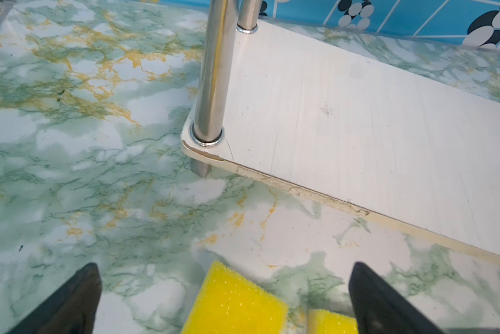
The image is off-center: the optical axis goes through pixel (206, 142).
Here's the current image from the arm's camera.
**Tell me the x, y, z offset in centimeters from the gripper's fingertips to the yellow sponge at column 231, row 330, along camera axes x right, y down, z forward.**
(0.7, 9.2, 10.0)

